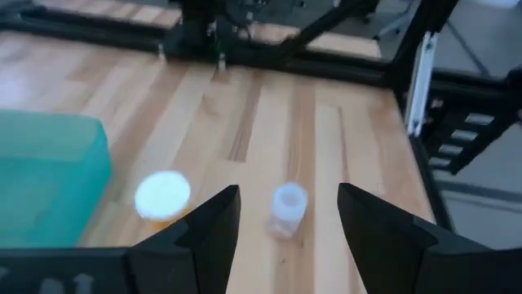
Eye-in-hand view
Operator: By how much, and which way, is the white cap located at column 161, row 197 off to the side of the gripper?
Robot: Left: 0.094 meters.
Operator: please estimate depth for the white cap located at column 161, row 197
Robot: 0.218 meters.
Operator: How far is the white cap located at column 161, row 197 displaced vertically from the end effector's aim, in the end effector frame?
Robot: Down: 0.056 meters.
